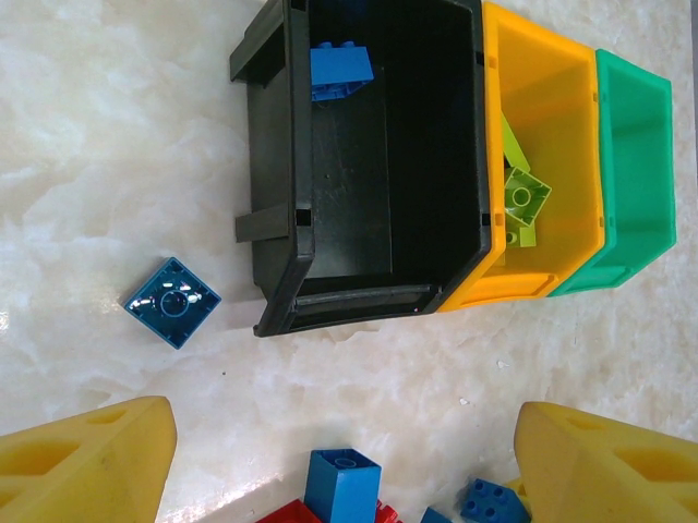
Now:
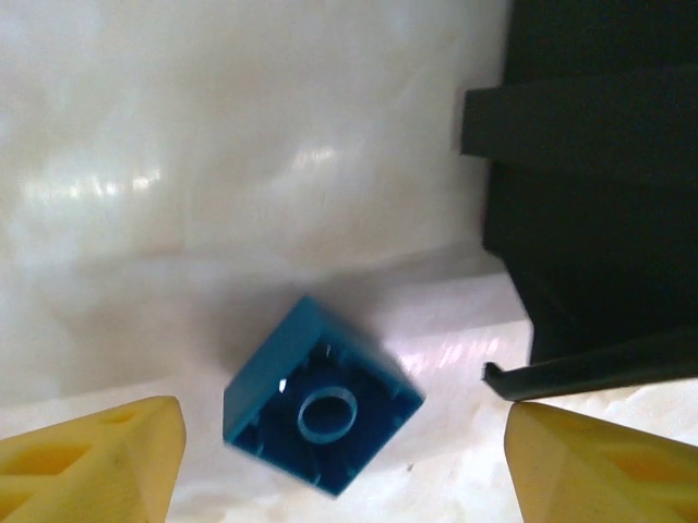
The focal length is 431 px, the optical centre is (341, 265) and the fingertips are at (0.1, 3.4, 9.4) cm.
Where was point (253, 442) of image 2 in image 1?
[137, 312]
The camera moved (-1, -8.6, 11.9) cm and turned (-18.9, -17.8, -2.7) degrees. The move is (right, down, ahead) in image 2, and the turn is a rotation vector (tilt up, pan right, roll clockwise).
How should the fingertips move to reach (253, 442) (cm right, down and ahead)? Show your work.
In image 1: (137, 312)
Lens distortion: small
Without the rotation = (137, 312) rotated by (18.9, 17.8, 2.7) degrees = (284, 163)
Shift in y = 163 - 442 = -279 px
Pixels from centre = 163 - 265 = -102 px
Depth = (focal length · move down - pixels from centre · move ahead) / shift = (431 · (-8.6) - (-102) · 11.9) / (-279) = (-3706.6 - (-1213.8)) / (-279) = -2492.8 / (-279) = 8.9 cm
Right of the camera = (x - centre x) · depth / focal length = (253 - 341) · 8.9 / 431 = -1.8 cm
Down from the camera = (y - centre y) · depth / focal length = (442 - 265) · 8.9 / 431 = 3.7 cm
From the fingertips = (right, down, depth) - fingertips = (-1.8, 3.7, 8.9) - (0.1, 3.4, 9.4) = (-1.9, 0.3, -0.5) cm
Between the fingers? yes
